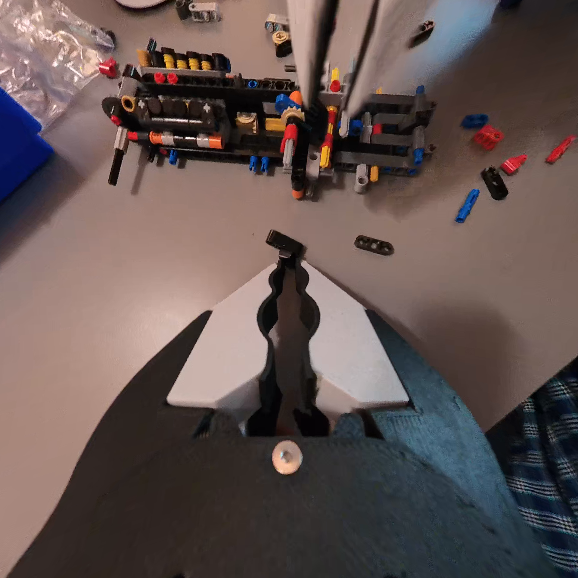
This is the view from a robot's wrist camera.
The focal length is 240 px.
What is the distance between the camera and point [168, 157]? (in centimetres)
17.4 centimetres
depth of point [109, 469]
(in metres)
0.051 metres
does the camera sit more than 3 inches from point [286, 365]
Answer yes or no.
yes
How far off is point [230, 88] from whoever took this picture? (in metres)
0.143 metres
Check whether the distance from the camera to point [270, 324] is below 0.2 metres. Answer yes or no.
yes
